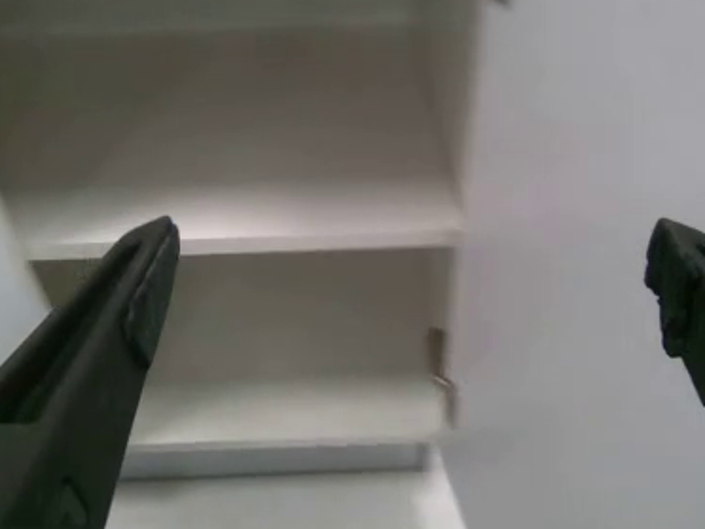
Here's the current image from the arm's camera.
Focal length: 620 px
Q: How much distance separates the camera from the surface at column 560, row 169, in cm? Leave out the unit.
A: 30.5
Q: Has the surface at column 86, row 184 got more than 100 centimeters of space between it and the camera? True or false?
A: False
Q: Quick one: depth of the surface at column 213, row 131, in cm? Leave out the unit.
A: 62.3
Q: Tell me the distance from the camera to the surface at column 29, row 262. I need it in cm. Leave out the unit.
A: 51.0
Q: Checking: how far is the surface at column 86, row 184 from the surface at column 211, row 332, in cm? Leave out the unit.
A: 27.3
